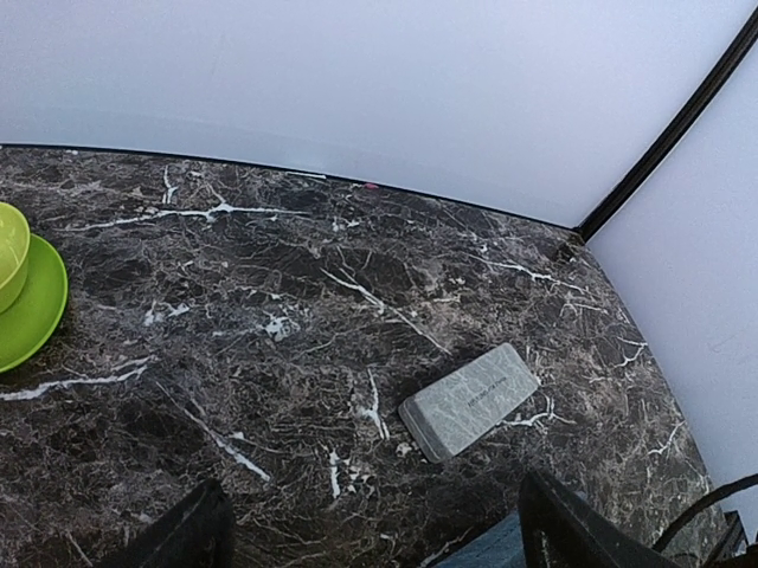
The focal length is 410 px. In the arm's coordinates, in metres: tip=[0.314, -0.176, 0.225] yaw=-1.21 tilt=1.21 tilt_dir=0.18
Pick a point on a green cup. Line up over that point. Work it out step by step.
Green cup: pixel (17, 269)
Going straight down, the gripper lands at: (249, 554)
Error right in the image ≈ -0.225 m
Error up in the image ≈ 0.145 m
Image right, in the arm's axes = (cos(yaw), sin(yaw)) = (cos(-1.21), sin(-1.21)) = (0.353, -0.936)
Image up, in the arm's axes = (-sin(yaw), cos(yaw)) = (0.936, 0.353)
Move = error right · image right + error up · image up = -0.225 · (0.353, -0.936) + 0.145 · (0.936, 0.353) = (0.056, 0.262) m
Target = tip + move = (0.314, -0.176) + (0.056, 0.262) = (0.370, 0.086) m
Distance to move = √(0.056² + 0.262²) = 0.268 m
Lined up to begin with (within 0.02 m)? 0.268 ≥ 0.02, so no
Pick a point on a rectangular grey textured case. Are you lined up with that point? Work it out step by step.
Rectangular grey textured case: pixel (456, 408)
Going straight down, the gripper lands at: (249, 554)
Error right in the image ≈ 0.162 m
Error up in the image ≈ 0.135 m
Image right, in the arm's axes = (cos(yaw), sin(yaw)) = (cos(-1.21), sin(-1.21)) = (0.353, -0.936)
Image up, in the arm's axes = (-sin(yaw), cos(yaw)) = (0.936, 0.353)
Move = error right · image right + error up · image up = 0.162 · (0.353, -0.936) + 0.135 · (0.936, 0.353) = (0.184, -0.104) m
Target = tip + move = (0.314, -0.176) + (0.184, -0.104) = (0.498, -0.280) m
Distance to move = √(0.184² + (-0.104)²) = 0.211 m
Lined up (within 0.02 m)? 0.211 ≥ 0.02, so no
